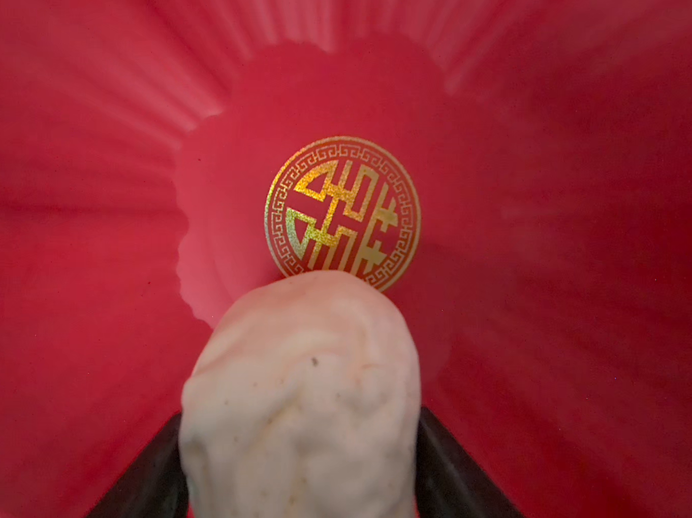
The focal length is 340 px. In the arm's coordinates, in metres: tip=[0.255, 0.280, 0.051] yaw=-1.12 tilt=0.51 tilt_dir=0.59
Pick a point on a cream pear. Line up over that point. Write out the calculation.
Cream pear: pixel (301, 364)
Spot straight below the gripper: (303, 431)
Gap right in the picture ≈ 0.001 m
Gap up in the picture ≈ 0.023 m
Picture right, in the arm's axes = (cos(yaw), sin(yaw)) = (cos(-1.12), sin(-1.12)) = (0.436, -0.900)
Picture up, in the arm's axes = (-sin(yaw), cos(yaw)) = (0.900, 0.436)
Move = gap right * picture right + gap up * picture up = 0.001 * (0.436, -0.900) + 0.023 * (0.900, 0.436) = (0.021, 0.009) m
Goal = tip + move = (0.255, 0.280) + (0.021, 0.009) = (0.276, 0.289) m
Length of the move = sqrt(0.021^2 + 0.009^2) = 0.023 m
Lined up before moving (within 0.02 m)? 0.023 >= 0.02, so no
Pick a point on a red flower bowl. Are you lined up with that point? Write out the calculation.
Red flower bowl: pixel (37, 153)
Spot straight below the gripper: (303, 431)
Gap right in the picture ≈ -0.088 m
Gap up in the picture ≈ 0.075 m
Picture right, in the arm's axes = (cos(yaw), sin(yaw)) = (cos(-1.12), sin(-1.12)) = (0.436, -0.900)
Picture up, in the arm's axes = (-sin(yaw), cos(yaw)) = (0.900, 0.436)
Move = gap right * picture right + gap up * picture up = -0.088 * (0.436, -0.900) + 0.075 * (0.900, 0.436) = (0.029, 0.112) m
Goal = tip + move = (0.255, 0.280) + (0.029, 0.112) = (0.284, 0.392) m
Length of the move = sqrt(0.029^2 + 0.112^2) = 0.116 m
Lined up (within 0.02 m)? 0.116 >= 0.02, so no
